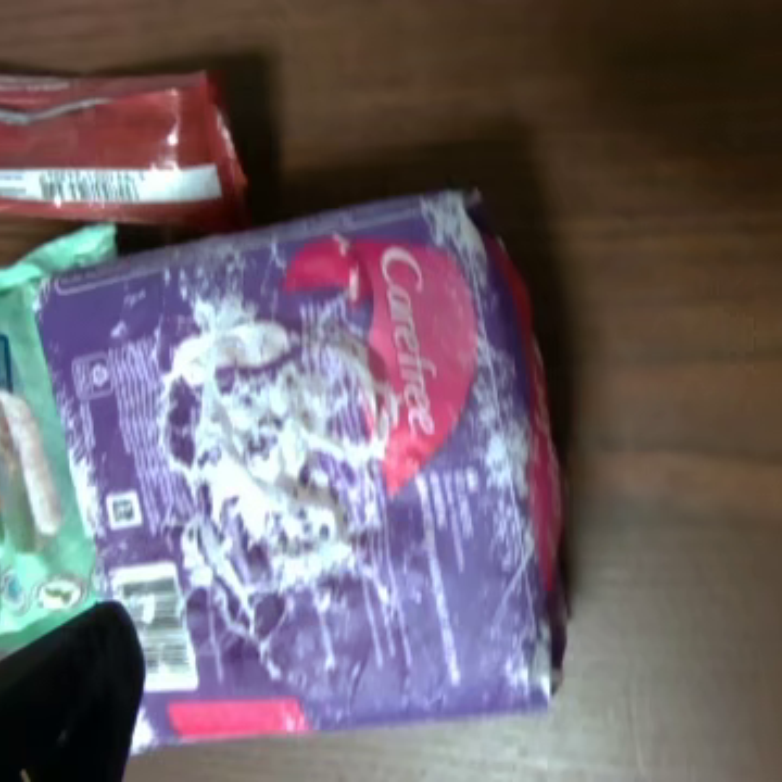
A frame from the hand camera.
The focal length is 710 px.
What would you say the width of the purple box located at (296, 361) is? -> Close to 4.5 in.
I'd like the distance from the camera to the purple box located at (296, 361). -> Somewhere near 6.1 in.
